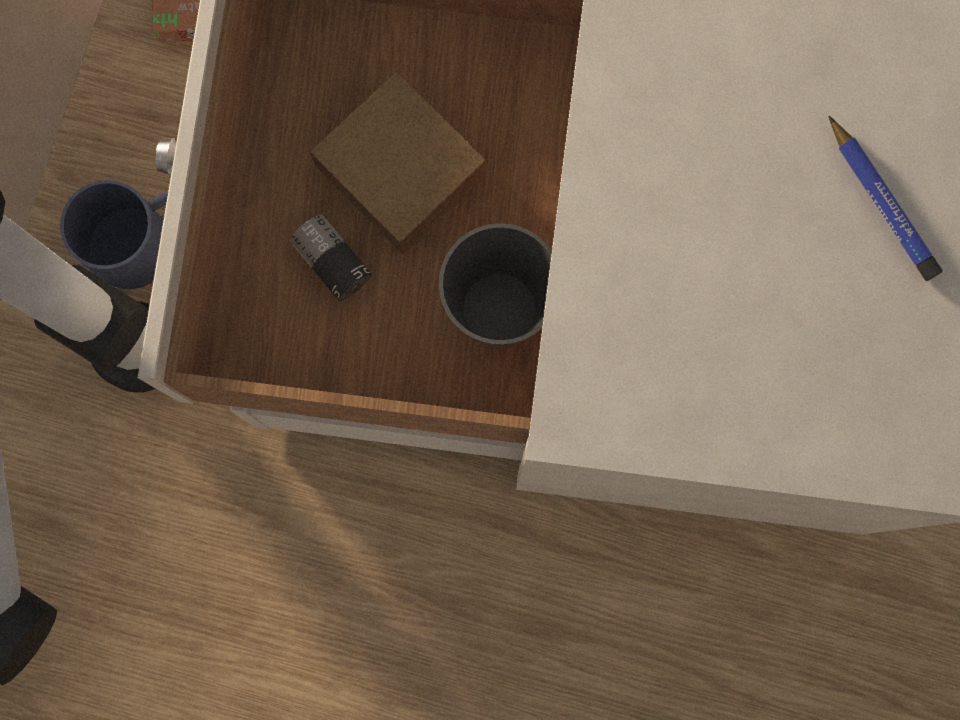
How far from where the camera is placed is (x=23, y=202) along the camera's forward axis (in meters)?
2.189

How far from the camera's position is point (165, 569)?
4.262ft

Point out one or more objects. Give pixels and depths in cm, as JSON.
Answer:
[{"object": "mug", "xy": [114, 232], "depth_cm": 134.0}, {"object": "battery", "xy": [330, 257], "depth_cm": 112.8}]

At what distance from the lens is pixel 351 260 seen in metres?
1.131

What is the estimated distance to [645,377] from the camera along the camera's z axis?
992 millimetres

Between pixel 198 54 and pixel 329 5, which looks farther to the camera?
pixel 329 5

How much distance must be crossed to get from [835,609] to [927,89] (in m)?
0.488

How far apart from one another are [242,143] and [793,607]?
0.617 m

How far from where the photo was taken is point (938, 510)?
3.208ft

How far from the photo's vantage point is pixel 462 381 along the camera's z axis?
1147mm

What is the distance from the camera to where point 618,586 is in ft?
4.249

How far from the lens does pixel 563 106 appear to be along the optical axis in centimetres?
117.9

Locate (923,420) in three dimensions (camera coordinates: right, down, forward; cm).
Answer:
(29.7, 4.1, 98.7)

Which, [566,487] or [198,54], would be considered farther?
[566,487]

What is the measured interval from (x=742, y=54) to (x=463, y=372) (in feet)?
1.052

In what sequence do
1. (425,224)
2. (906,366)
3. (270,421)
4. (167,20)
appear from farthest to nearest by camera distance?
1. (167,20)
2. (270,421)
3. (425,224)
4. (906,366)

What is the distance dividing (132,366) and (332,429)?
190 millimetres

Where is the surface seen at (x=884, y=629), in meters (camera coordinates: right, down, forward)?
(0.354, 0.236, 1.289)
